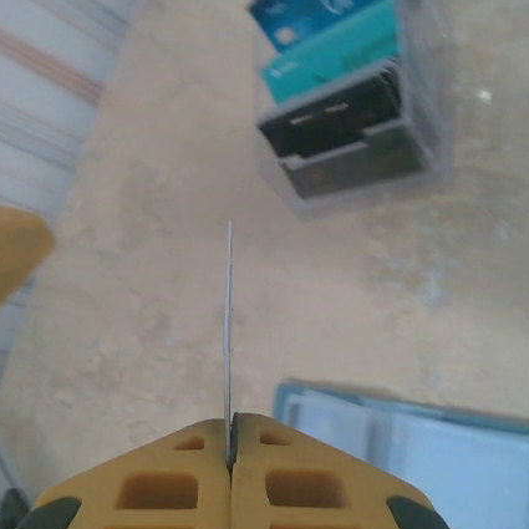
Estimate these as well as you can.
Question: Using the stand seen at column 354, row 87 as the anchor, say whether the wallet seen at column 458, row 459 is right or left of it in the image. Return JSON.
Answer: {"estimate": "right"}

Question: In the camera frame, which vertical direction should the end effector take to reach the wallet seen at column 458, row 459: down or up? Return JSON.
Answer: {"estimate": "down"}

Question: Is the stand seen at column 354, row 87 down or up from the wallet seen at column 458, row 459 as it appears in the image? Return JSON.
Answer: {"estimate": "up"}

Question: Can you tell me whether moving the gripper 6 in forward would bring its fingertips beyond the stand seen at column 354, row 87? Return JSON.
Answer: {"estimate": false}

